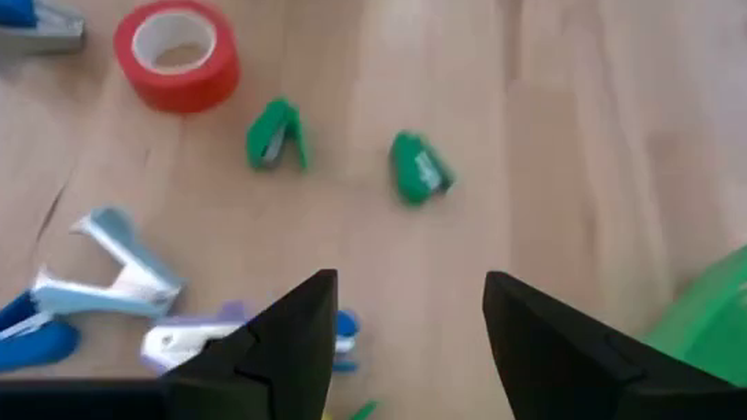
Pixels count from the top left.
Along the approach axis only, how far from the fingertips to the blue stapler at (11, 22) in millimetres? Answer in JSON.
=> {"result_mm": 153}
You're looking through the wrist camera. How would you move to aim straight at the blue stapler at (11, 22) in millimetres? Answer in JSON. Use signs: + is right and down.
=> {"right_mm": -199, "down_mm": -69}
